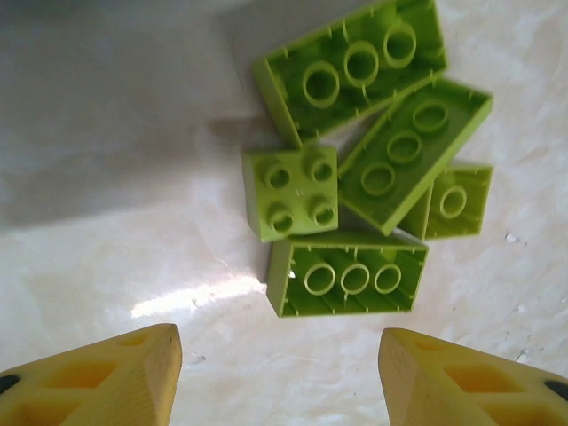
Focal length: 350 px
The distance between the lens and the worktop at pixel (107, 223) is thirteen centimetres.
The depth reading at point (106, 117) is twelve centimetres.
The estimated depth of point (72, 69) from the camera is eleven centimetres.
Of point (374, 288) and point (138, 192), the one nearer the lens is point (138, 192).
